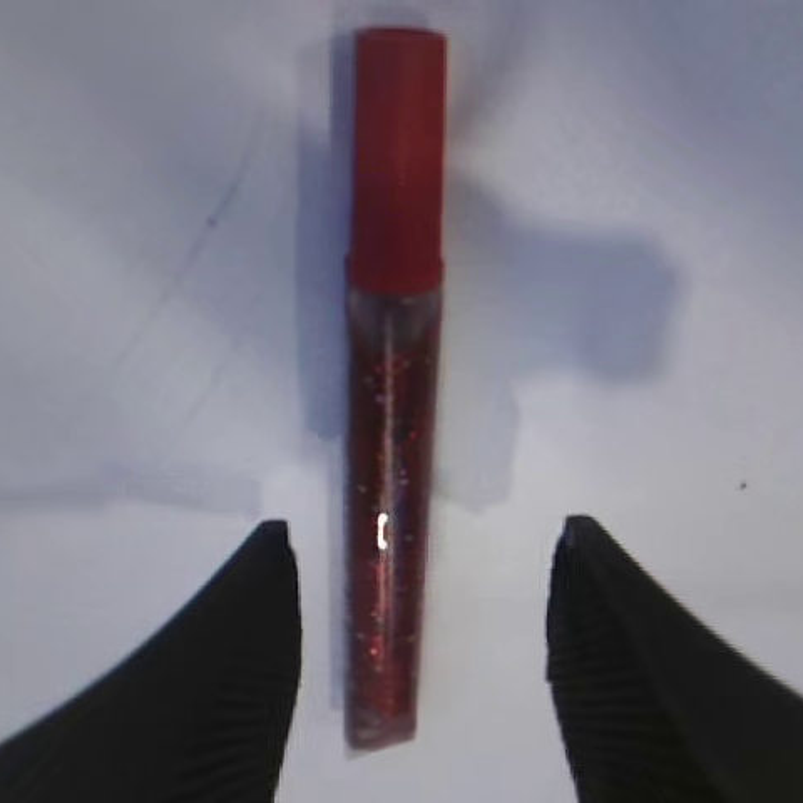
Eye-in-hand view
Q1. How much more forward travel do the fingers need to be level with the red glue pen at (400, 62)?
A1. 8 millimetres ahead.

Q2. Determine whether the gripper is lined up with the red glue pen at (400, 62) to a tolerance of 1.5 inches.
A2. nope

